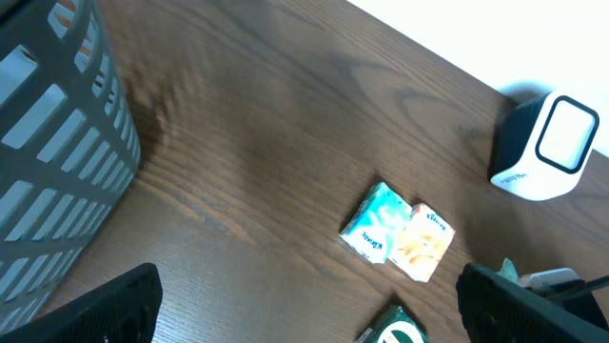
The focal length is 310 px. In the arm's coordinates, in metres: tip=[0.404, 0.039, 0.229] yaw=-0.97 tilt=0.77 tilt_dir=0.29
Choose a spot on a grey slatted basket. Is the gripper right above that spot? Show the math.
Grey slatted basket: pixel (70, 151)
Spot straight below the gripper: (238, 263)
Offset right in the picture ~ -0.105 m
Offset up in the picture ~ 0.060 m
Picture right, in the arm's axes = (cos(yaw), sin(yaw)) = (cos(-0.97), sin(-0.97)) = (0.565, -0.825)
Picture up, in the arm's axes = (-sin(yaw), cos(yaw)) = (0.825, 0.565)
Move = offset right * picture right + offset up * picture up = -0.105 * (0.565, -0.825) + 0.060 * (0.825, 0.565) = (-0.010, 0.121) m
Goal = tip + move = (0.404, 0.039) + (-0.010, 0.121) = (0.394, 0.160) m
Length of the move = sqrt((-0.010)**2 + 0.121**2) = 0.121 m
Lined up (within 0.02 m)? 0.121 >= 0.02, so no
